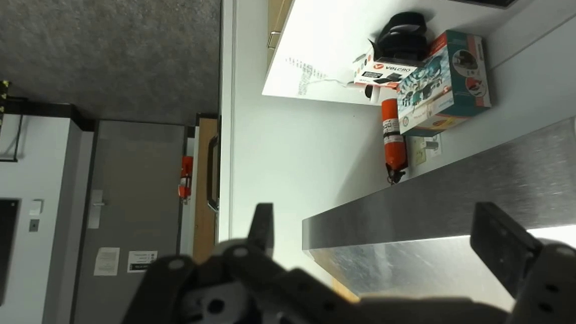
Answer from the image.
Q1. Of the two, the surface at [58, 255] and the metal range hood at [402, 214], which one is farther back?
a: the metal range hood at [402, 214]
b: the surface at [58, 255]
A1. b: the surface at [58, 255]

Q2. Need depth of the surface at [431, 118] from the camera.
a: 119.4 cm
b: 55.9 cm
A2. a: 119.4 cm

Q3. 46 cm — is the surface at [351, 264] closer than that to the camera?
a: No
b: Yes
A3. a: No

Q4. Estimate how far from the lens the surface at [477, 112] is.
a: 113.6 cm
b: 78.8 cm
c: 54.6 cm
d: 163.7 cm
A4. a: 113.6 cm

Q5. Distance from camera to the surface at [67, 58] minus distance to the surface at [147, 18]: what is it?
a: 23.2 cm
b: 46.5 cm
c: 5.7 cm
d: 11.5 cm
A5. b: 46.5 cm

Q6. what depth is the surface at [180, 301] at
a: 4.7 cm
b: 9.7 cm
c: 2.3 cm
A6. b: 9.7 cm

